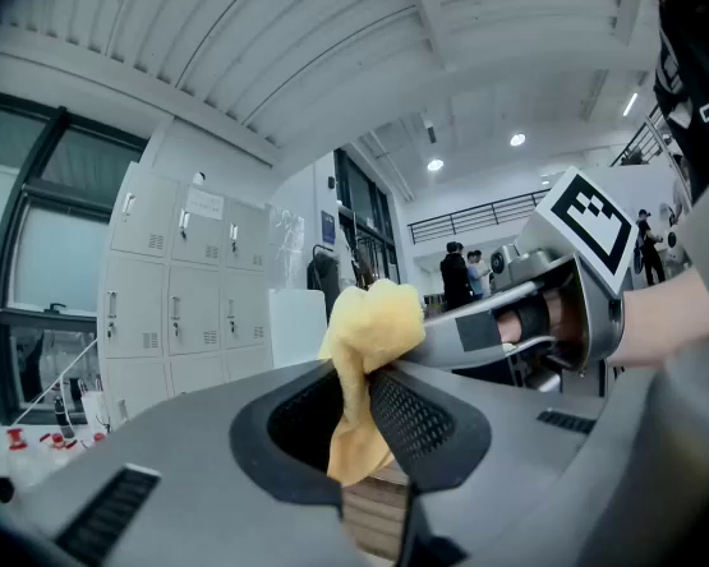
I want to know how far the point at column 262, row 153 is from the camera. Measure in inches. 64.6 in
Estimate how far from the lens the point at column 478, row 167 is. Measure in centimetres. 438.1 cm
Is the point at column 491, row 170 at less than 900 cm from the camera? Yes
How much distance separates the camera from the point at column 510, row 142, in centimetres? 340.5 cm
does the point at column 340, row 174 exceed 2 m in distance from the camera Yes
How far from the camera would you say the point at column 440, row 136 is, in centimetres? 364.8 cm
